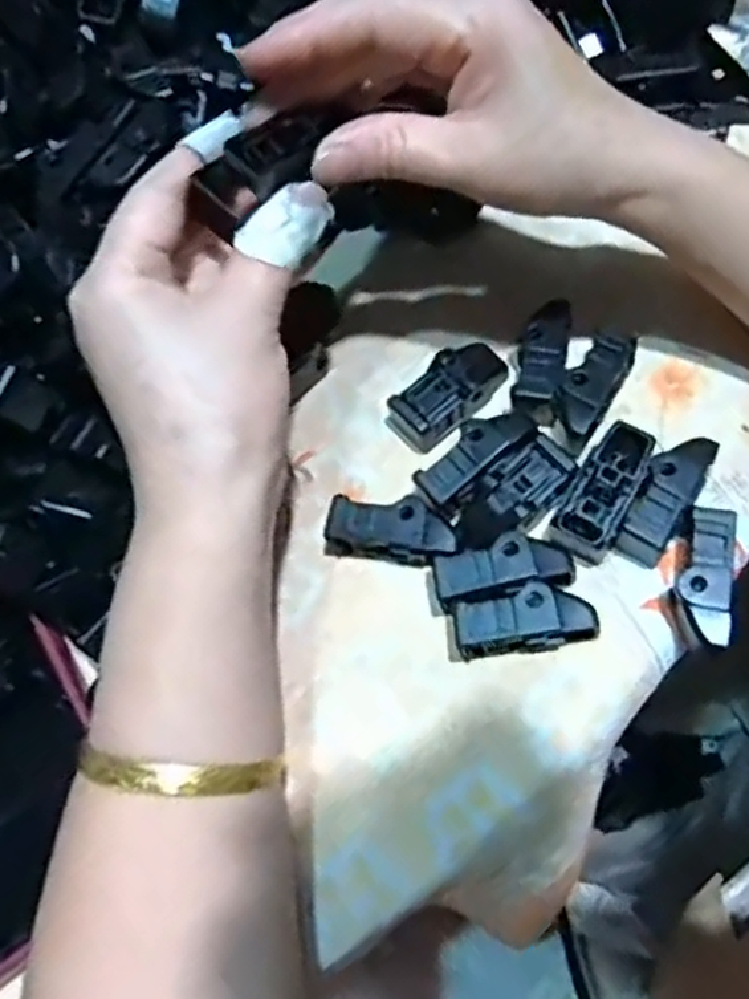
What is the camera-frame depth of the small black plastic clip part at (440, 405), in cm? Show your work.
Edges: (400, 438), (492, 350)
Physical size parallel to the image plane: about 5.0 cm
Size in pixels = sqrt((492 - 400)^2 + (438 - 350)^2) = 127 px
Focal length: about 900 px
Distance from the camera = focal length * physical size / size in pixels = 900 * 5.0 / 127 = 35.4 cm
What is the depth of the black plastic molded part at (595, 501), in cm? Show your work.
Edges: (637, 428), (570, 553)
Physical size parallel to the image plane: about 5.2 cm
Size in pixels = sqrt((637 - 570)^2 + (553 - 428)^2) = 142 px
Distance from the camera = focal length * physical size / size in pixels = 900 * 5.2 / 142 = 33.0 cm
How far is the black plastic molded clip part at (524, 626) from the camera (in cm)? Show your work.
Edges: (450, 634), (596, 611)
Physical size parallel to the image plane: about 5.1 cm
Size in pixels = sqrt((596 - 450)^2 + (634 - 611)^2) = 148 px
Distance from the camera = focal length * physical size / size in pixels = 900 * 5.1 / 148 = 31.0 cm
